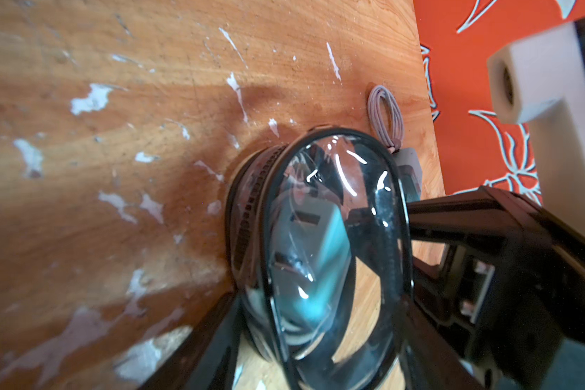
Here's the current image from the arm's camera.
fingertips to the grey-looking adapter block @ (x=408, y=171) along approach axis: 15 cm
the grey-looking adapter block @ (x=408, y=171) horizontal offset from tool tip: Right 9 cm
